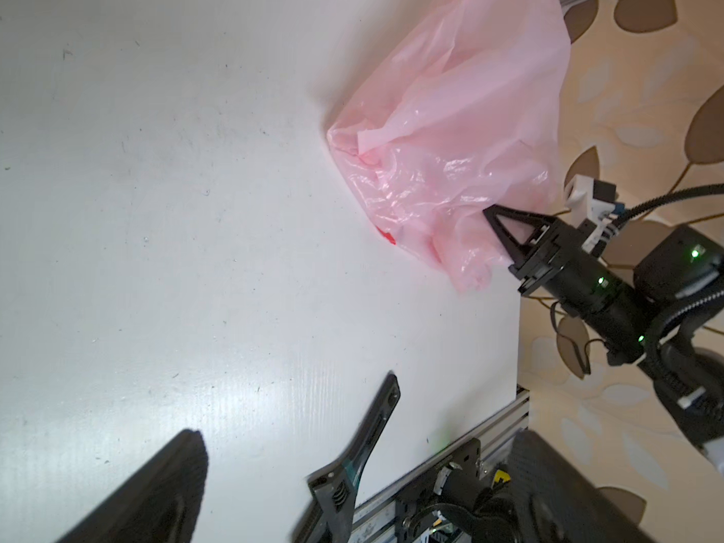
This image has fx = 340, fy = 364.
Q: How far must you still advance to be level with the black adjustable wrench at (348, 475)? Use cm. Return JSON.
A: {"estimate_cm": 16.2}
